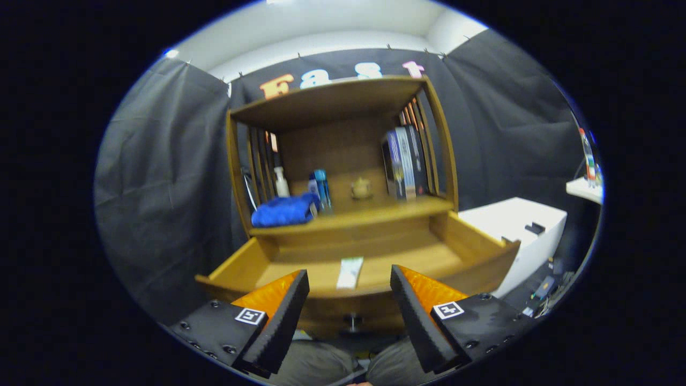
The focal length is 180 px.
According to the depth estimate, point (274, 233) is 0.422 m from the camera.
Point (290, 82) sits 1.042 m from the camera.
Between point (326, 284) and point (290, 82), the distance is 1.522 m.
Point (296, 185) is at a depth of 0.766 m.
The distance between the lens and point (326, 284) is 0.342 m.
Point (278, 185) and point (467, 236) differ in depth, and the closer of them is point (467, 236).
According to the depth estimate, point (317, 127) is 0.716 m from the camera.
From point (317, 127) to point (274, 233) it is 0.557 m.
